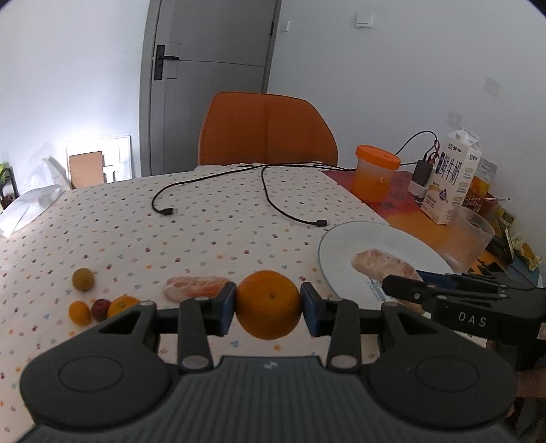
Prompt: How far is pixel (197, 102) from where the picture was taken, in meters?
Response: 1.496 m

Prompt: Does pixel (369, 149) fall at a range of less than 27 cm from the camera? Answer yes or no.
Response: no

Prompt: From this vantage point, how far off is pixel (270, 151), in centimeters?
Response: 82.1 cm

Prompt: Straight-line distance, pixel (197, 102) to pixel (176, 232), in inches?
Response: 57.9 in

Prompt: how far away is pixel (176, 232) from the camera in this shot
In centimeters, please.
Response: 34.3 cm

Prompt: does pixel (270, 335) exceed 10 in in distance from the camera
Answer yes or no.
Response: no

